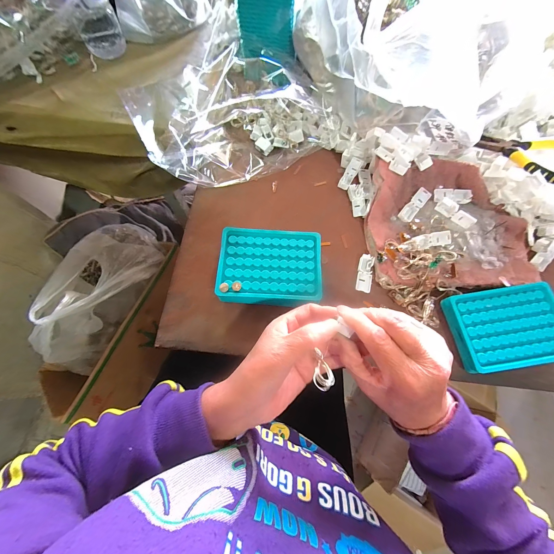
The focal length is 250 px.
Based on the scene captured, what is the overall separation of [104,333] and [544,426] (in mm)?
1642

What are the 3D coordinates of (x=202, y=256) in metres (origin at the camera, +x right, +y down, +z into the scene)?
(-0.107, -0.029, 0.355)

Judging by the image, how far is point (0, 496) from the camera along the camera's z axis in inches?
7.18

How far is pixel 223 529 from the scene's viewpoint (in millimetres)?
165

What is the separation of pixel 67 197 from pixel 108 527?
124.3 cm

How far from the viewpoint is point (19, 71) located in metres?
0.433

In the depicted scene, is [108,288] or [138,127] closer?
[138,127]

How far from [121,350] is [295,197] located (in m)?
0.484

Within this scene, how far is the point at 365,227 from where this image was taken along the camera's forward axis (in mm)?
384

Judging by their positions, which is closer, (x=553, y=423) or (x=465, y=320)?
(x=465, y=320)

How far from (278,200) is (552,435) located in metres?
1.485

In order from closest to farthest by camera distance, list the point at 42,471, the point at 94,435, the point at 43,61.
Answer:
the point at 42,471 → the point at 94,435 → the point at 43,61

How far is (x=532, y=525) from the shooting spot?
202 millimetres

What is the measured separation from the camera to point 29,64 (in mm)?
439

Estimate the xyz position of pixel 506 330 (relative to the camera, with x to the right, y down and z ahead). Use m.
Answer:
(0.291, 0.067, 0.316)

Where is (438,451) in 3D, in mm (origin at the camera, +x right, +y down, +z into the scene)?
(134, 144, 207)

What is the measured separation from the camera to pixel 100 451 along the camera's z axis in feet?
0.735

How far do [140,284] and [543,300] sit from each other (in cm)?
70.8

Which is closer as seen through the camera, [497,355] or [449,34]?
[497,355]

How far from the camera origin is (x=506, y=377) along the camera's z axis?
0.335 meters

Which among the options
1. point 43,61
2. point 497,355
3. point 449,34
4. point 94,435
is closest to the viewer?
point 94,435

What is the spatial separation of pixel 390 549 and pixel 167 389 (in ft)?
0.783

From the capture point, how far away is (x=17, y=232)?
586mm
